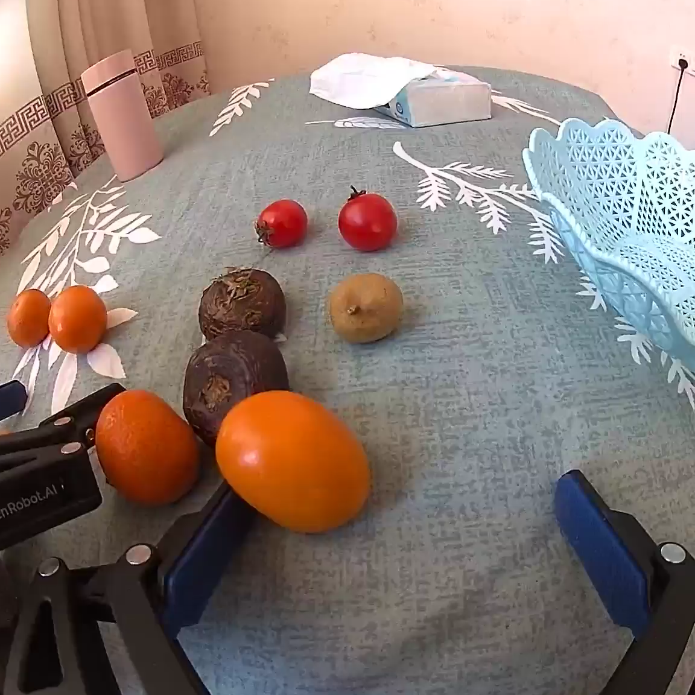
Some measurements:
Report the depth value at the brown fruit at (x=363, y=302). A rough figure will do. Tell me briefly.
=> Relative to the camera, the brown fruit at (x=363, y=302) sits at a depth of 5 inches.
What's the grasp width for the brown fruit at (x=363, y=302)? A rough figure will do. Tell me briefly.
=> Width-wise, the brown fruit at (x=363, y=302) comes in at 1 inch.
How far into the scene is the tissue box at (x=443, y=98), counting from the camera? A rough figure will do. Tell me briefly.
=> The camera is separated from the tissue box at (x=443, y=98) by 11 inches.
